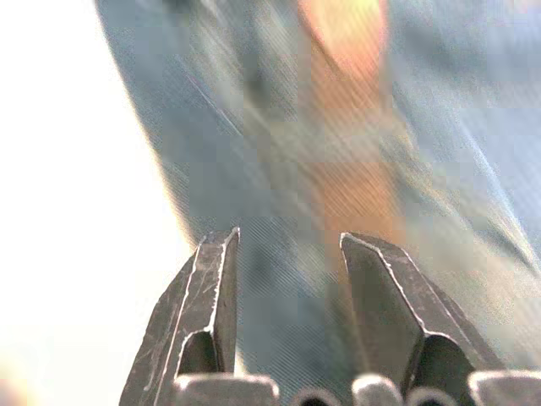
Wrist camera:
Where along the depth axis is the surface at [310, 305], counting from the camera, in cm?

The surface at [310, 305] sits about 12.3 centimeters away.

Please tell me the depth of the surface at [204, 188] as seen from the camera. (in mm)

139 millimeters, roughly.

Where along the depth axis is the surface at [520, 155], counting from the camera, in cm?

Roughly 15.9 centimeters.

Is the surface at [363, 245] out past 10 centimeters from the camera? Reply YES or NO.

NO.

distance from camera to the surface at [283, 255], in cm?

Maybe 12.9 centimeters.

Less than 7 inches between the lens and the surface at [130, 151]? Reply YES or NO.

YES.

